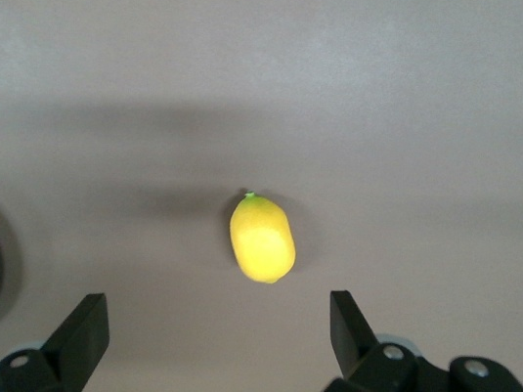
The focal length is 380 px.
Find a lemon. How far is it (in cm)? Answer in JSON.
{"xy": [263, 242], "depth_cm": 34.9}
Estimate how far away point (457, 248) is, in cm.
40.4
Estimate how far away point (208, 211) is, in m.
0.408
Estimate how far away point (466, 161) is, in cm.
38.7
